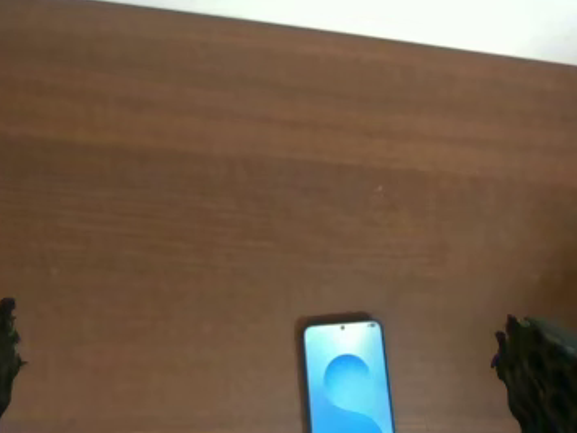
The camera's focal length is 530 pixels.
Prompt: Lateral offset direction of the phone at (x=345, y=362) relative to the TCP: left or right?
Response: Right

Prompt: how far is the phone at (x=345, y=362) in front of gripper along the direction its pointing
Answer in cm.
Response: 27 centimetres

